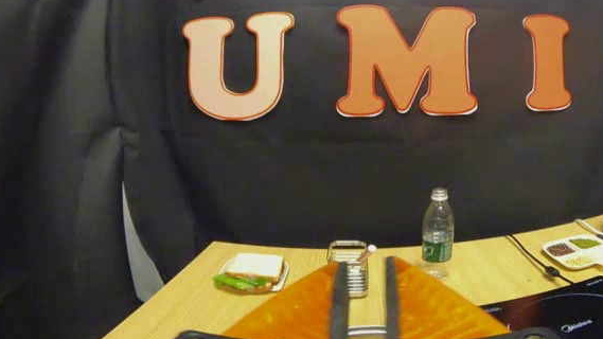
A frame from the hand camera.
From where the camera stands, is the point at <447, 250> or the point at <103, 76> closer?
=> the point at <447, 250>
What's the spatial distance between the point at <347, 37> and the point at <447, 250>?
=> 23.9 inches
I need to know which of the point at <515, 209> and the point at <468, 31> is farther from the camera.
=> the point at <515, 209>
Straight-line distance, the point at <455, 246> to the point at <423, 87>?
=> 18.5 inches
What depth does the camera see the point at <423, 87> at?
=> 30.6 inches
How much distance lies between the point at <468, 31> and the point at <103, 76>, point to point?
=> 38.9 inches
